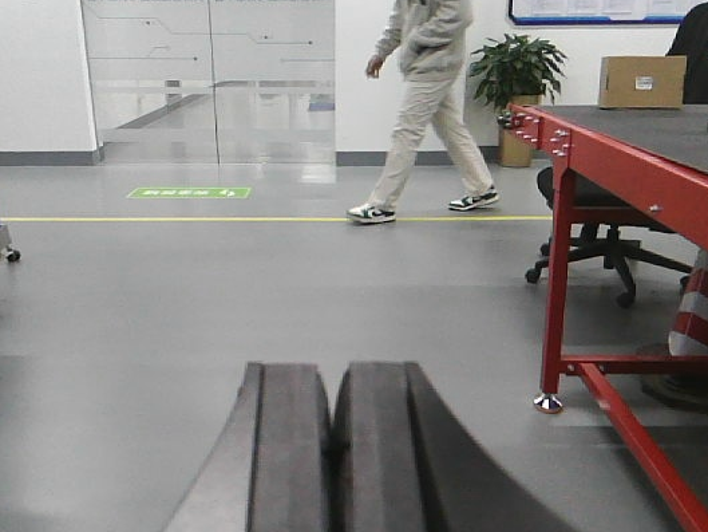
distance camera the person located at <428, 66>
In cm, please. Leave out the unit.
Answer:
314.4
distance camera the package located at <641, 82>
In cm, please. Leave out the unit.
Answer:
198.2
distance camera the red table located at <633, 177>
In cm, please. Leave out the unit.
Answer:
130.2
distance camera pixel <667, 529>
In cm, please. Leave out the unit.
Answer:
141.9
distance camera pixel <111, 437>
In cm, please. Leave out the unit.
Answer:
169.4
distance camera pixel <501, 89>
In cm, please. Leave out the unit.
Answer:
457.5
